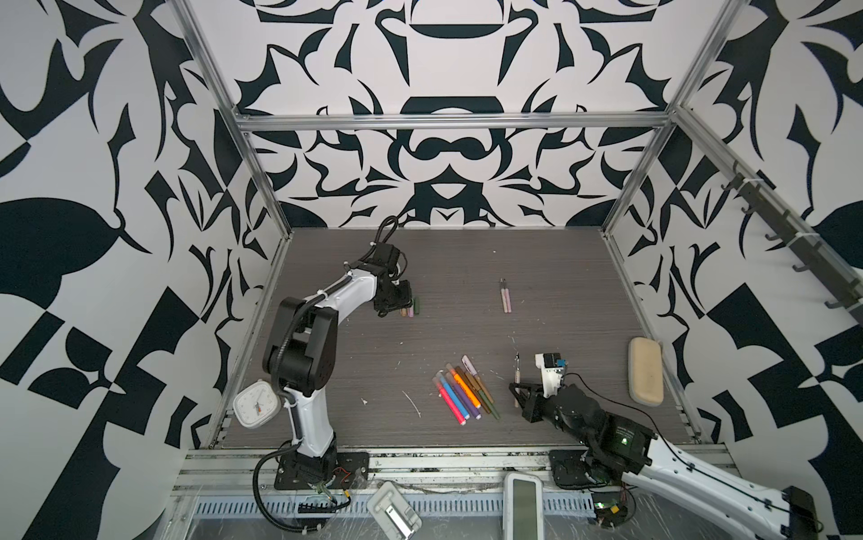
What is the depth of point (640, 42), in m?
0.819
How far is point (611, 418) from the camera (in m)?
0.653
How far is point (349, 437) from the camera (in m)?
0.802
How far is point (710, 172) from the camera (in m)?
0.805
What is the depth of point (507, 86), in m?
0.888
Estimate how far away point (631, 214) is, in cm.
114.7
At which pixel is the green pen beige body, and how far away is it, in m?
(502, 292), 1.055 m
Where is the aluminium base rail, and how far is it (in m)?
(202, 473), 0.762 m
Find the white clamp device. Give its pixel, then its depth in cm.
(386, 506), 69.0 cm
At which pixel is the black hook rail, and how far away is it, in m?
(818, 255), 0.560 m
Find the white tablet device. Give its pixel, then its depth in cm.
(523, 492), 68.9 cm
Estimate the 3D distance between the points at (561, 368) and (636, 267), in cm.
62.1
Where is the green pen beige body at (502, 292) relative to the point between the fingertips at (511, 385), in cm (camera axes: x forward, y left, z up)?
24.2, -2.8, 20.1
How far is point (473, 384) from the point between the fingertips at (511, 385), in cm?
10.2
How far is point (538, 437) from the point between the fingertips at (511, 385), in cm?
13.1
